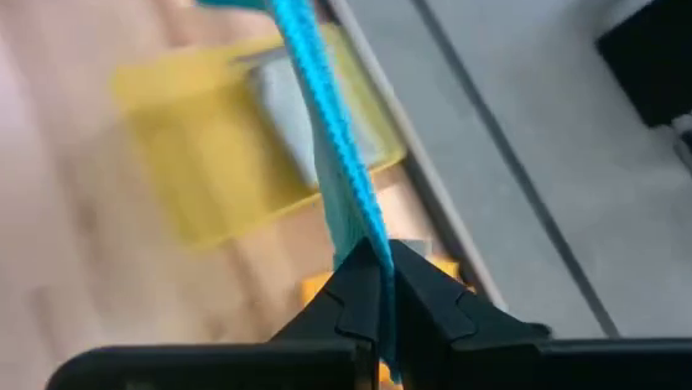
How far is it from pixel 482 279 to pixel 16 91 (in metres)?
0.543

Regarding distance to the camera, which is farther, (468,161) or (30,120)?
(468,161)

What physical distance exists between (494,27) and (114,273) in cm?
216.9

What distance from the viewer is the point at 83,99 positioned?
415mm

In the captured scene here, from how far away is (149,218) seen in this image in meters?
0.402

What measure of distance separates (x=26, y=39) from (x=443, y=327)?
52.2cm

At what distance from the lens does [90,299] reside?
0.364m

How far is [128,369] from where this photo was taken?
35mm

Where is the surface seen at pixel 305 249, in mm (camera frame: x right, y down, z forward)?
(-45, 60, 448)

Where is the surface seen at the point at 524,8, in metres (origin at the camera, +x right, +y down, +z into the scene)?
(1.001, -1.049, 2.210)

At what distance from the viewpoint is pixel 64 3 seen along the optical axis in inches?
17.25

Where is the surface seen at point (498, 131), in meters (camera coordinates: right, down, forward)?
(0.699, -0.290, 1.831)

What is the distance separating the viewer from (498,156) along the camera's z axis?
1.780 metres

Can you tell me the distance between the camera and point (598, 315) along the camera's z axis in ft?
5.652

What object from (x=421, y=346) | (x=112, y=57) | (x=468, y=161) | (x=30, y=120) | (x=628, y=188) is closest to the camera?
(x=421, y=346)

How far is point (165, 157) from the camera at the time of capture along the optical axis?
0.425m

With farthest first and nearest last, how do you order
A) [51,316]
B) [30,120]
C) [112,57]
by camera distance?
[112,57]
[30,120]
[51,316]

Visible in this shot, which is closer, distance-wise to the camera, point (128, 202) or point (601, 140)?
point (128, 202)

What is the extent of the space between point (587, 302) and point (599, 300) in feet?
0.248

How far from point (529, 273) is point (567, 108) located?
98.4 cm

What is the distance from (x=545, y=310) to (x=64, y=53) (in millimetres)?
1734

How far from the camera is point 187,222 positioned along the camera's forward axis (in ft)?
1.355

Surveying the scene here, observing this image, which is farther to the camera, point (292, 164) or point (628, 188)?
point (628, 188)
